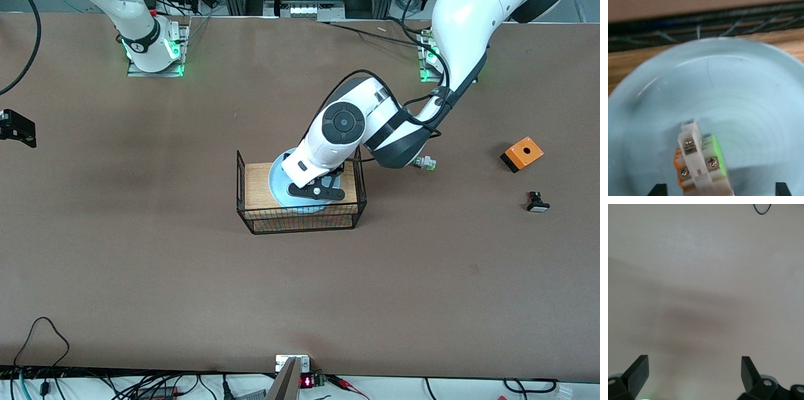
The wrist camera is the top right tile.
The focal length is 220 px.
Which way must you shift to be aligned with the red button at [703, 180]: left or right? left
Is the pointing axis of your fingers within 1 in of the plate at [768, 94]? no
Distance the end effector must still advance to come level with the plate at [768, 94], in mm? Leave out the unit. 19
